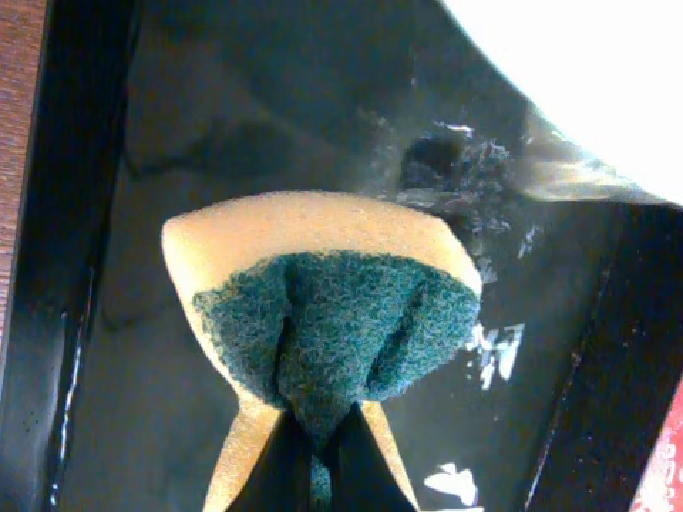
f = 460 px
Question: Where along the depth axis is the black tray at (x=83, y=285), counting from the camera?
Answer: 13.9 centimeters

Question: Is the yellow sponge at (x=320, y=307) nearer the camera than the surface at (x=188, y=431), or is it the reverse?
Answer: the yellow sponge at (x=320, y=307)

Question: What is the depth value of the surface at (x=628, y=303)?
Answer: 16.6 centimeters

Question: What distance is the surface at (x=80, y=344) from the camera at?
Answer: 14.5 centimeters

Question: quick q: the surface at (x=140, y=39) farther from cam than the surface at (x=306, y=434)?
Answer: yes

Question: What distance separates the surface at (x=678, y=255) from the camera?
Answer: 15.3 centimeters

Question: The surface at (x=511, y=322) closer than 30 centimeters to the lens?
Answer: yes

